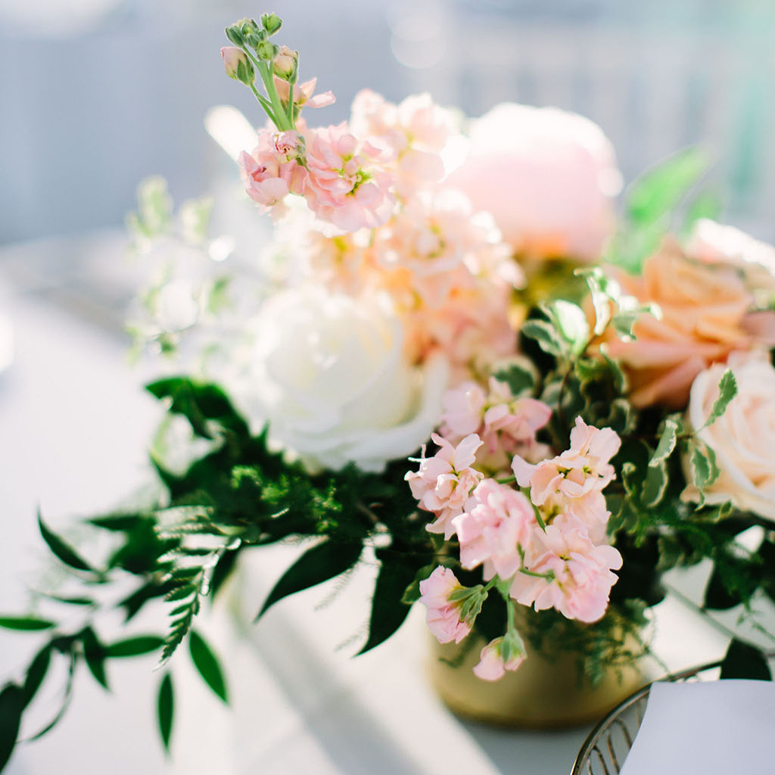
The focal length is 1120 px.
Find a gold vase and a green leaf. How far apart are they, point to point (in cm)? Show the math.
Gold vase: pixel (528, 688), depth ≈ 53.8 cm
Green leaf: pixel (315, 569), depth ≈ 49.7 cm
Difference across the image ≈ 11.8 cm
Depth difference = 53.8 - 49.7 = 4.1 cm
Straight-line distance = √(difference across the image² + depth difference²) = √(11.8² + 4.1²) = 12.5 cm
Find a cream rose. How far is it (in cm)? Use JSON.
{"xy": [339, 381], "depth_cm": 51.9}
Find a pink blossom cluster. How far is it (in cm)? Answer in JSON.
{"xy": [522, 517], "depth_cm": 41.4}
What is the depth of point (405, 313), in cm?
54.9
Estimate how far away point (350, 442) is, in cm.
51.1
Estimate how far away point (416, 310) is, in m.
0.547
